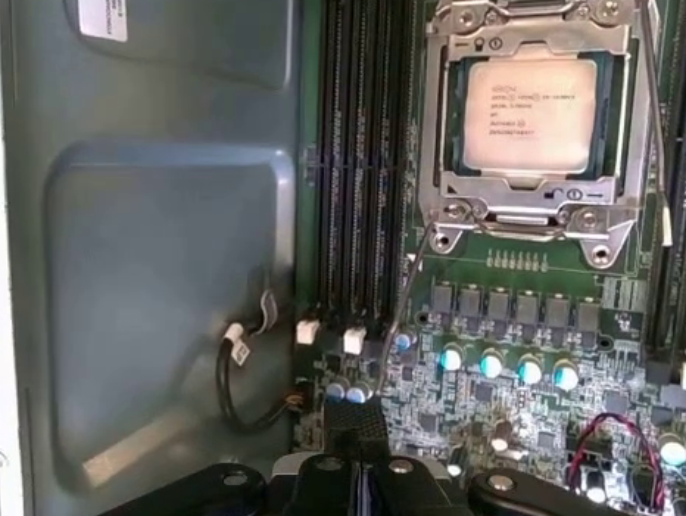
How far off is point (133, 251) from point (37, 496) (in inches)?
2.61

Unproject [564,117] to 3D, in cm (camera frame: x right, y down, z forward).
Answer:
(7.5, -4.8, 20.0)

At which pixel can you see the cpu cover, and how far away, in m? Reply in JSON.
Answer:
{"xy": [529, 199], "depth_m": 0.209}

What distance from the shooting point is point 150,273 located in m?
0.171

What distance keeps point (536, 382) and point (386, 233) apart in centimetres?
8.0

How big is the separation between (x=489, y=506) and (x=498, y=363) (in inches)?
4.50

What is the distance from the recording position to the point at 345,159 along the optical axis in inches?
9.23

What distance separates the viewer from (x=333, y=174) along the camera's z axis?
23.9 cm

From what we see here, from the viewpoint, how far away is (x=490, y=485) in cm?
11.3

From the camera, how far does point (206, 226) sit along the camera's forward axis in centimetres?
19.6

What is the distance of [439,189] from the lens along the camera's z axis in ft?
0.730

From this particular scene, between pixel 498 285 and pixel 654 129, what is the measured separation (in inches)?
2.92

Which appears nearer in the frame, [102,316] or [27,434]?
[27,434]

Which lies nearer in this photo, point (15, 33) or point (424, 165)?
point (15, 33)

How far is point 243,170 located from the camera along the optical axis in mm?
215

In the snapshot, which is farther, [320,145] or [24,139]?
[320,145]

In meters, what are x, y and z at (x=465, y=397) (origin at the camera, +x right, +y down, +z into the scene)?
(0.048, 0.055, 0.235)

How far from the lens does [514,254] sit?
0.721 feet
